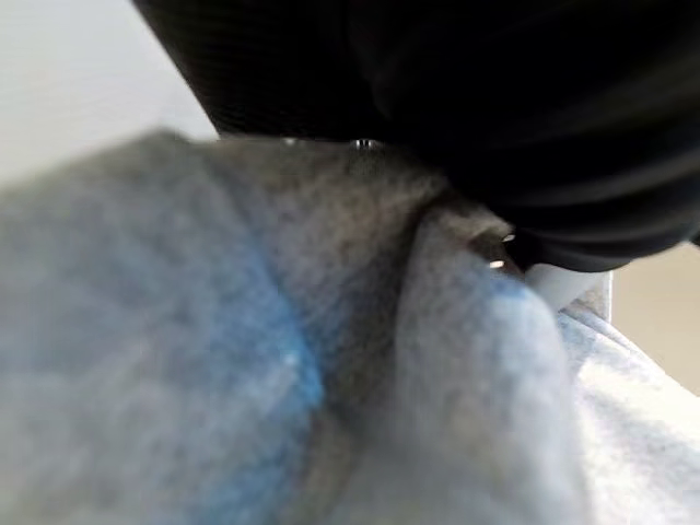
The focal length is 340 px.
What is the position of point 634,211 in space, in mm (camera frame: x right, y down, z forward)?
(55, -14, 68)

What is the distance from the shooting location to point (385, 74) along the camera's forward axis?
0.208 ft

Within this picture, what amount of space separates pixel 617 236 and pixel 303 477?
89mm

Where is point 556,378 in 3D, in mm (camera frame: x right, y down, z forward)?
(46, 23, 80)

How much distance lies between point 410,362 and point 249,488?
4.6 centimetres

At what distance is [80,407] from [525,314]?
0.09 meters

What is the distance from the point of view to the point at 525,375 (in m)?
0.08

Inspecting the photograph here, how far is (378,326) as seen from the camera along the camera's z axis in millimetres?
91

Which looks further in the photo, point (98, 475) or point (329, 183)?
point (329, 183)

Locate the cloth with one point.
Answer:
(220, 362)

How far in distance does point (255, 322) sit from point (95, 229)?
0.113 feet

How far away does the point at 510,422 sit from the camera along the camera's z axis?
0.07 metres

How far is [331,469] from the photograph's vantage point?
3.28 inches

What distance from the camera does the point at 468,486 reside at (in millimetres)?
74

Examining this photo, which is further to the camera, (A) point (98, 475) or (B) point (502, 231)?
(B) point (502, 231)

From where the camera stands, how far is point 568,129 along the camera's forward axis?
56 millimetres

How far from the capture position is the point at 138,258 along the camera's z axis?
0.07m
